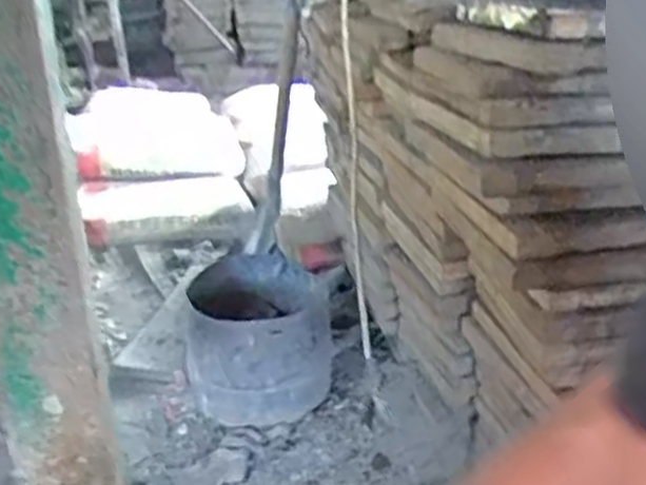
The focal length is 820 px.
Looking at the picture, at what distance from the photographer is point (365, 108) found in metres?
1.391

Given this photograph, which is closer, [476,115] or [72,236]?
[72,236]

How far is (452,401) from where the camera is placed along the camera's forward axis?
1.385 m

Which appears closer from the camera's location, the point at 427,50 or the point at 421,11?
the point at 427,50

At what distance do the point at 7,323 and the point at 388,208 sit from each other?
112.0cm

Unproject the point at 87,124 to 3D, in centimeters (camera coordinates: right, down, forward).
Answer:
(-77.1, -38.6, 273.1)

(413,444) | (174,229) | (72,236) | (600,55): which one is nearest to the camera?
(72,236)

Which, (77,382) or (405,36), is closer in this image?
(77,382)

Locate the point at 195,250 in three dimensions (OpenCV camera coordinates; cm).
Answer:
(-32.9, 2.0, 213.8)

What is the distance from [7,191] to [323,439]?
1211 mm

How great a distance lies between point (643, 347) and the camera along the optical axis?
0.307 meters

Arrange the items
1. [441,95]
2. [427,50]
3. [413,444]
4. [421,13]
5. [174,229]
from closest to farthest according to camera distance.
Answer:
[441,95]
[427,50]
[421,13]
[413,444]
[174,229]

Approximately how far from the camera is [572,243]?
91.1cm

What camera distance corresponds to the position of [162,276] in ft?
6.751

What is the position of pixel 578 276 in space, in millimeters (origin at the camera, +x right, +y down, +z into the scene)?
(289, 39, 914)

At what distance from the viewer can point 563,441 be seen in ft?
1.119

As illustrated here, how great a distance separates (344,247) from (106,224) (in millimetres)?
638

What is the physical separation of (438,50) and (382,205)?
0.436 meters

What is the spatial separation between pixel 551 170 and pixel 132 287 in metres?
1.354

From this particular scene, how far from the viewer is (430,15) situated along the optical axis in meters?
1.158

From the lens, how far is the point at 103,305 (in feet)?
6.456

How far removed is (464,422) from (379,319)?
0.958 feet

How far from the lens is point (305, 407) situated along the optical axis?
154.3 centimetres
